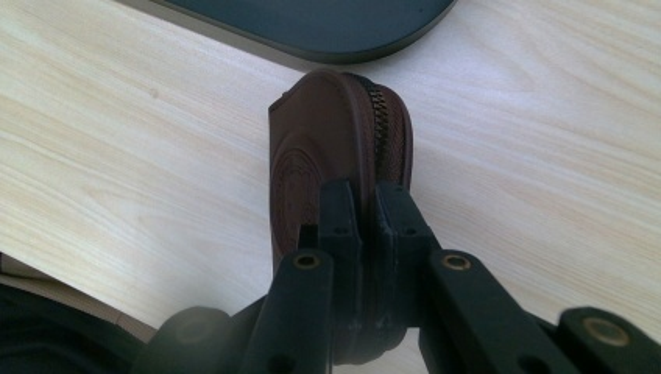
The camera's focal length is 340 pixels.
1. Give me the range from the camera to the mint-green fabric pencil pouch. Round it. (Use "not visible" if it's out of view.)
not visible
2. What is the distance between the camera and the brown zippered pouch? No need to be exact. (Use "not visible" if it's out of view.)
Roughly 114 millimetres from the viewpoint.
